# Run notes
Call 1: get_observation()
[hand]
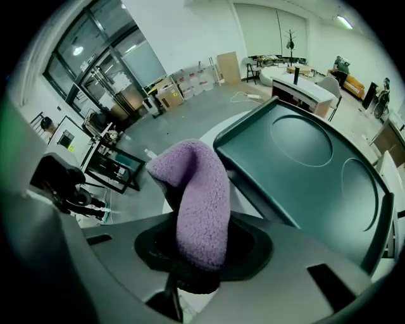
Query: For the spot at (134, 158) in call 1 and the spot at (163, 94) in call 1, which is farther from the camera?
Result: The spot at (163, 94) in call 1 is more distant.
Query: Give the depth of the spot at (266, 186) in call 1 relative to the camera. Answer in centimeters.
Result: 8 centimetres from the camera.
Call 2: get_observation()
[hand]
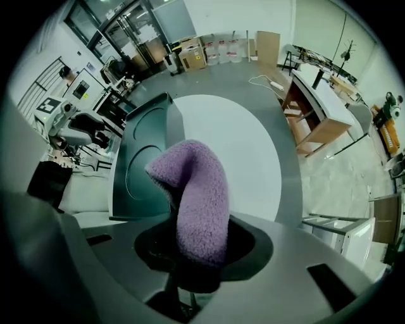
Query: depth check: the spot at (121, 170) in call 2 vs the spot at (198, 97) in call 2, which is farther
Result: It would be the spot at (198, 97) in call 2.
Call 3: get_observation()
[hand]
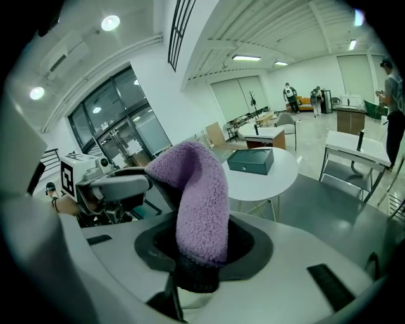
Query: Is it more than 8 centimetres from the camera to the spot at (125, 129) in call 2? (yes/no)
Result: Yes.
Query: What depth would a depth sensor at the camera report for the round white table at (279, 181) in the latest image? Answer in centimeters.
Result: Around 36 centimetres.
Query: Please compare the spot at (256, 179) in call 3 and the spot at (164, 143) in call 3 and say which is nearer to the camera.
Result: The spot at (256, 179) in call 3, by the look of it.
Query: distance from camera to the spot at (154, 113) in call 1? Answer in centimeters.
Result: Depth: 220 centimetres.
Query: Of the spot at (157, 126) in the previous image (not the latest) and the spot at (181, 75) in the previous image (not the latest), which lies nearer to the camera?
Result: Pretty sure it's the spot at (157, 126) in the previous image (not the latest).
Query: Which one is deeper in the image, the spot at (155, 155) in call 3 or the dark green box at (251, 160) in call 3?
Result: I think the spot at (155, 155) in call 3.
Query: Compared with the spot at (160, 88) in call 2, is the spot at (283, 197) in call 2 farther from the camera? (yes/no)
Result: No.
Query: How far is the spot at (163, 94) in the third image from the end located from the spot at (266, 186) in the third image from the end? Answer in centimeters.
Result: Just about 264 centimetres.
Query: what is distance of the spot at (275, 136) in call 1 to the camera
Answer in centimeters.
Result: Approximately 10 centimetres.
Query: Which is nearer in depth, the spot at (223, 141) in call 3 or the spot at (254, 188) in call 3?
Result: Should be the spot at (254, 188) in call 3.
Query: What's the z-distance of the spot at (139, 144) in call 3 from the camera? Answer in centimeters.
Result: Somewhere near 330 centimetres.
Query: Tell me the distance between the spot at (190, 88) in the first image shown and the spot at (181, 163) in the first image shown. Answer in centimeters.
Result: About 273 centimetres apart.
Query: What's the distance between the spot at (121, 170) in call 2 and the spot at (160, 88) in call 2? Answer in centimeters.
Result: Looks like 265 centimetres.
